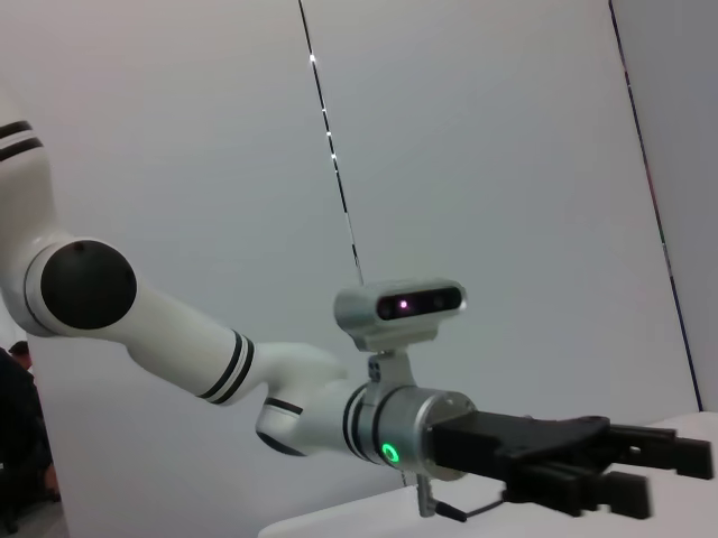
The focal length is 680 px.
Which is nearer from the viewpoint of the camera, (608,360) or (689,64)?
(689,64)

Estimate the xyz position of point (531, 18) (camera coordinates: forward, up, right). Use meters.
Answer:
(0.900, 0.332, 0.216)

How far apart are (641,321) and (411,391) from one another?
21.33 inches

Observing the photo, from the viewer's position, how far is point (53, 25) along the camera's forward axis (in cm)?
83.5

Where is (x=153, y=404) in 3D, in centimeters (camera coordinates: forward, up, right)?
(84.2, -16.4, -26.3)

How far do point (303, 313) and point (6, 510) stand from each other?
204.1cm

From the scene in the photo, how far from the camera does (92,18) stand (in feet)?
2.758

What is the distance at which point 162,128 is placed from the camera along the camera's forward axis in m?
0.849

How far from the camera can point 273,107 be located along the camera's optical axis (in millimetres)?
864

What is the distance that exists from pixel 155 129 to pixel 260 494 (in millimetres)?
475

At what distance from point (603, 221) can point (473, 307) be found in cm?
20.8

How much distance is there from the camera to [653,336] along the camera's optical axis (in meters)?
0.916

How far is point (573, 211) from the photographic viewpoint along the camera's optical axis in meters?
0.905

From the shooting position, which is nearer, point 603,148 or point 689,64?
point 689,64

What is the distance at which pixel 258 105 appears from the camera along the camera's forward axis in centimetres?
86.2

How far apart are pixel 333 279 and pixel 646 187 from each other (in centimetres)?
43.6

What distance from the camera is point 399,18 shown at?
0.883 metres

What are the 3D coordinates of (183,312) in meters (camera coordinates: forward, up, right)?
(0.551, -0.033, -0.148)

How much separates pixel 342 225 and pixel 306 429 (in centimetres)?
36.8

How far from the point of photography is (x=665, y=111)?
85.6 cm
